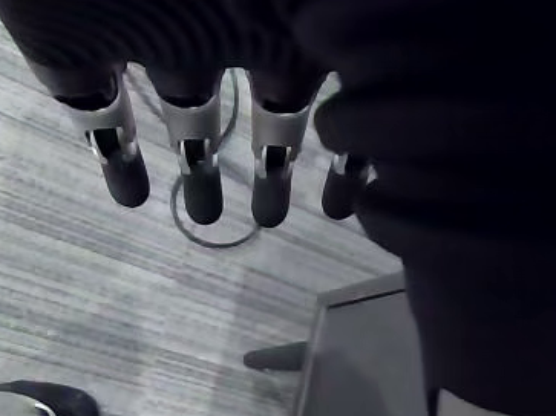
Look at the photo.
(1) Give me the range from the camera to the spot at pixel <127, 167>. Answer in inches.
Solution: 6.3 inches
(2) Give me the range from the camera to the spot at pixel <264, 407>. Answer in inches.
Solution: 25.0 inches
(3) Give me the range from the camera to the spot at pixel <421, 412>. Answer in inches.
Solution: 10.6 inches
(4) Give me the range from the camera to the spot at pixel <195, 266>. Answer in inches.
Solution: 25.3 inches
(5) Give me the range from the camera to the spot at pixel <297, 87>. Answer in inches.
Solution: 4.5 inches
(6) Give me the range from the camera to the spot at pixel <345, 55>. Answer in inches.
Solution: 2.3 inches
